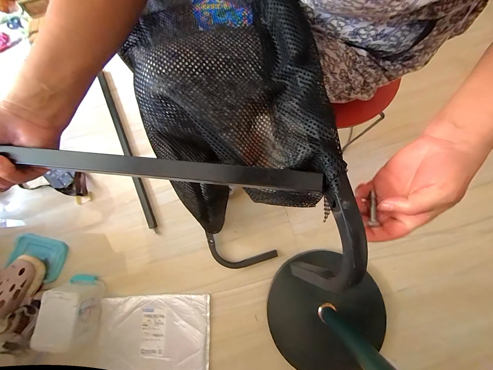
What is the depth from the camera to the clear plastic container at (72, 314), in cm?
60.3
